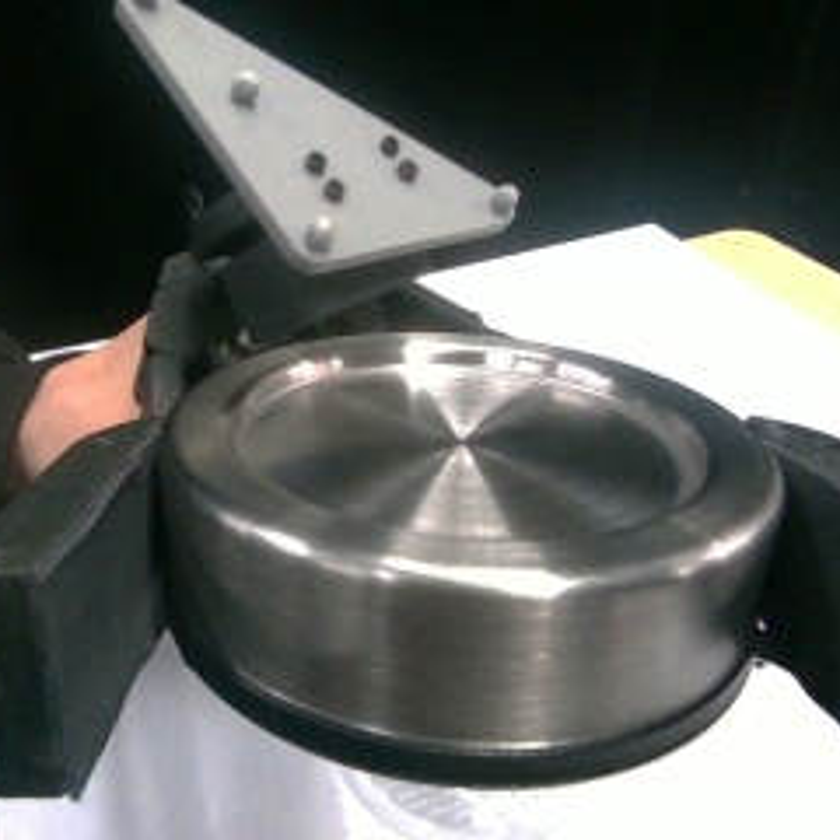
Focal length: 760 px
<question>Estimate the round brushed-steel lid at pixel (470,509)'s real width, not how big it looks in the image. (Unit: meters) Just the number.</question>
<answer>0.062</answer>
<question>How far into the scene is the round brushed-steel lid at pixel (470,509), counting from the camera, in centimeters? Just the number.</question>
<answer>8.3</answer>
